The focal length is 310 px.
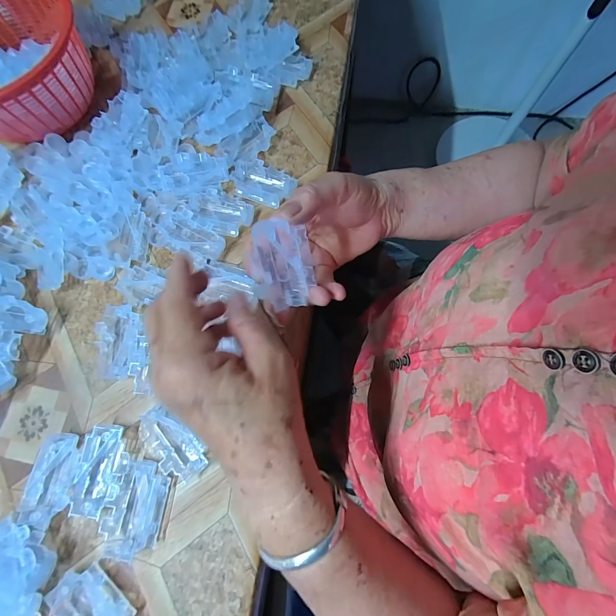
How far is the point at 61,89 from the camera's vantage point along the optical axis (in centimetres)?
33.0

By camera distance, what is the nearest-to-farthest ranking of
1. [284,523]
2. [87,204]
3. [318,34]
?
[284,523], [87,204], [318,34]

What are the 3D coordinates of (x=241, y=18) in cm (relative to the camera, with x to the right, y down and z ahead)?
(-9.0, -39.1, 41.9)

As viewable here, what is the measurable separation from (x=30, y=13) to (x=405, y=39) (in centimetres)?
115.8

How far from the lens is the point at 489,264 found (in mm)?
228

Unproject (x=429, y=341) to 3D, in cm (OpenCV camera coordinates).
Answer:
(10.2, 2.8, 26.0)

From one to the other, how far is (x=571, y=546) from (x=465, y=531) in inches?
2.57

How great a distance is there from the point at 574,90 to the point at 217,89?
141.2 cm

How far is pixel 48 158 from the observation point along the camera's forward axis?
1.158 feet

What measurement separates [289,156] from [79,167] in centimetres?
23.1

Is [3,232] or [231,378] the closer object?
[231,378]

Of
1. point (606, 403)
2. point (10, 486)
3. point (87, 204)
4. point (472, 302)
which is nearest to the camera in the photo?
point (606, 403)

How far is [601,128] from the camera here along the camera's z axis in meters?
0.211

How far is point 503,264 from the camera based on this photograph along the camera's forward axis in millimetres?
216

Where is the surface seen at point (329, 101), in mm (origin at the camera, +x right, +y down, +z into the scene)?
(26, -249, 374)

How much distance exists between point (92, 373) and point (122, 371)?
3.4 cm

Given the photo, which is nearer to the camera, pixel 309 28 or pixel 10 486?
pixel 10 486

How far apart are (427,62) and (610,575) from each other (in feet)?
4.996

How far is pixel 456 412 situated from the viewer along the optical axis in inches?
8.14

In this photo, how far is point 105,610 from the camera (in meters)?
0.236

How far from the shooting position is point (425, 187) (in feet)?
0.905

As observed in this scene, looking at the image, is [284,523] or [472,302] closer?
[284,523]

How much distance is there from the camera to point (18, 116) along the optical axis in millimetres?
322
